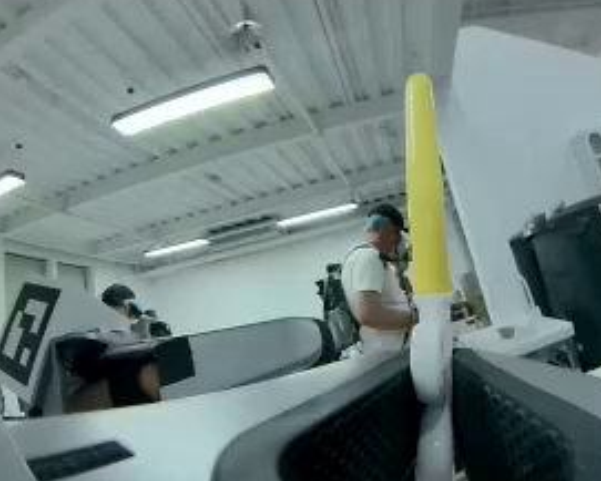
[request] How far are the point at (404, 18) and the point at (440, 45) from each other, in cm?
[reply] roughly 31.7 centimetres
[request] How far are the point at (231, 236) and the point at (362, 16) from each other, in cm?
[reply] roughly 378.5 centimetres
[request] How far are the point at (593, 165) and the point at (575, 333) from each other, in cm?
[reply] roughly 184.2 centimetres
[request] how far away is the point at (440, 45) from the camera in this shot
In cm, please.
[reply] roughly 184.1 centimetres
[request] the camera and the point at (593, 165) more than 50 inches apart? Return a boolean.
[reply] true
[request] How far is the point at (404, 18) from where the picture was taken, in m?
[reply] roughly 1.889 metres
